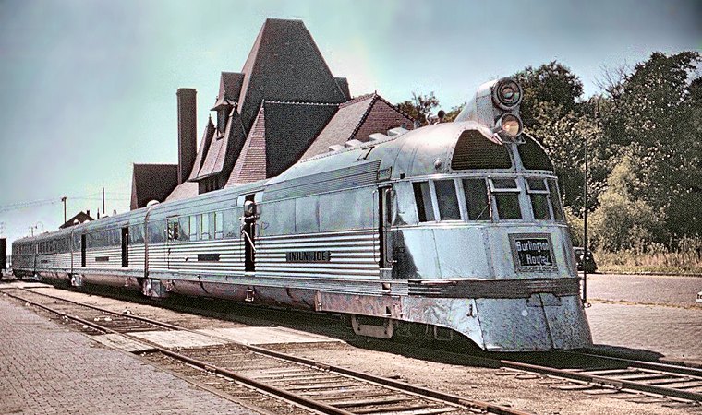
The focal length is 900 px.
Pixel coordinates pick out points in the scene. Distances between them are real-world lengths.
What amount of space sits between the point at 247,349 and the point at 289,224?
10.9ft

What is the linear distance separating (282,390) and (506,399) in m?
2.55

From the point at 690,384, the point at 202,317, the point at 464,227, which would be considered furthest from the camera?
the point at 202,317

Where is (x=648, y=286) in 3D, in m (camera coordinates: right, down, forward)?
(9.35, 2.48, 28.33)

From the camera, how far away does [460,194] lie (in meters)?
13.1

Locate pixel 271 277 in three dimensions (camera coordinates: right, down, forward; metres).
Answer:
(-1.62, 1.41, 18.28)

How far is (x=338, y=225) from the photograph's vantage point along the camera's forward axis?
603 inches

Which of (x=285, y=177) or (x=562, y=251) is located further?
(x=285, y=177)

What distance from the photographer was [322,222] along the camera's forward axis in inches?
628

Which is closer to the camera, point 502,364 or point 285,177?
point 502,364

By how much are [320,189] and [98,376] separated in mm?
5695

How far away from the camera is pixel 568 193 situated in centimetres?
5250

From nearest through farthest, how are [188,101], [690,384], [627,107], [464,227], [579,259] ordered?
1. [690,384]
2. [464,227]
3. [579,259]
4. [627,107]
5. [188,101]

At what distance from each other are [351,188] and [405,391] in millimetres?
5306

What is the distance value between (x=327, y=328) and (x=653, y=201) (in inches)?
1204

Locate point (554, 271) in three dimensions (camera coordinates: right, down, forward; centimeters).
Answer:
(295, 93, 1308)

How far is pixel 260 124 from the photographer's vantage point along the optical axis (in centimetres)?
5000

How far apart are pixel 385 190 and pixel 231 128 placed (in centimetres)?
3909

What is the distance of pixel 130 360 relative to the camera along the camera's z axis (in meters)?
13.7

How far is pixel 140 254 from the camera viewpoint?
98.0 feet

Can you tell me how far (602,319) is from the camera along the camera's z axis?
62.9 feet

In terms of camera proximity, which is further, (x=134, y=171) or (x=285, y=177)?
(x=134, y=171)

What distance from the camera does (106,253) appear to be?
35062 millimetres
